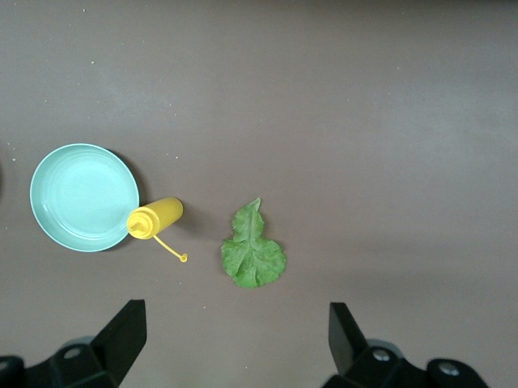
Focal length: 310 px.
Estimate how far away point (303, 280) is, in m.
0.60
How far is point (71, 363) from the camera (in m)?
0.10
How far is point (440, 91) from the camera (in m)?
0.56
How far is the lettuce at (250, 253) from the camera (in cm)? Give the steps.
True size: about 14.4 cm
Edge pixels: (234, 216), (264, 284)
Size in the image = sqrt((264 - 234)^2 + (284 - 216)^2) = 74 px
Depth = focal length * true size / size in the image = 310 * 14.4 / 74 = 60.3 cm
